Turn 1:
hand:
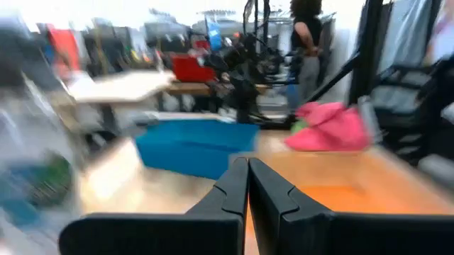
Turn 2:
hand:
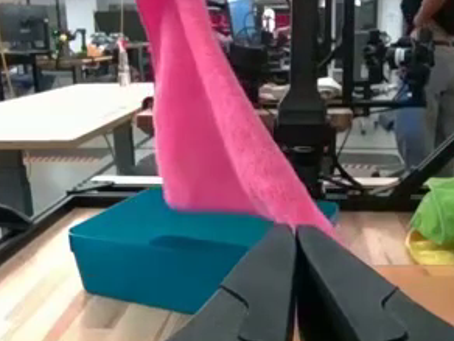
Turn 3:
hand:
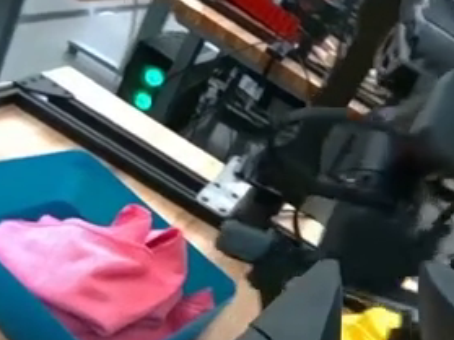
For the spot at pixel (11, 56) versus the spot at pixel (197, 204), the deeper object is the spot at pixel (11, 56).
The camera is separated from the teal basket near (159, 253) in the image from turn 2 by 0.468 metres.
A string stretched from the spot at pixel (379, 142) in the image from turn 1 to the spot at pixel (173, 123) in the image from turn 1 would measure 0.579 metres.
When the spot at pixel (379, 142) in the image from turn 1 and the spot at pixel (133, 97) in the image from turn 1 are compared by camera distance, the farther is the spot at pixel (133, 97) in the image from turn 1.
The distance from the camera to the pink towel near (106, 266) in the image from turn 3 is 0.501 metres.
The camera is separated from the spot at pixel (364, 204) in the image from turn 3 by 0.327 metres.
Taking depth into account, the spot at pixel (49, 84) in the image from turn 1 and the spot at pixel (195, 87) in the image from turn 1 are 1.679 metres apart.
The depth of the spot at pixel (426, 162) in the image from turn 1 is 0.774 metres.
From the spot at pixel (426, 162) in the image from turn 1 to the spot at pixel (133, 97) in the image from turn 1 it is 1.517 metres.
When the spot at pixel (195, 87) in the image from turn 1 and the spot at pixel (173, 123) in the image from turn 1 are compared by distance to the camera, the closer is the spot at pixel (173, 123) in the image from turn 1.
